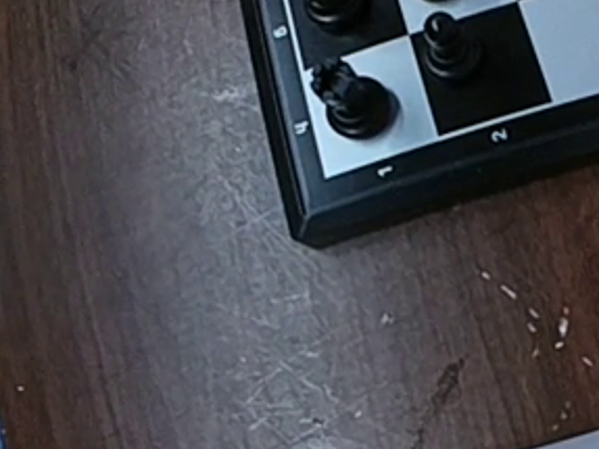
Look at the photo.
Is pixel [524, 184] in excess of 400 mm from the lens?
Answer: No.
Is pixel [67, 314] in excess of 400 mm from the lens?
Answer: No.
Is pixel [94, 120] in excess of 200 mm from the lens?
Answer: Yes.
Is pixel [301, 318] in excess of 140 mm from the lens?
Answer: Yes.
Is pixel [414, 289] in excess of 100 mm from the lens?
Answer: Yes.
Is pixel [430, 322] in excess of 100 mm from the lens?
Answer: Yes.
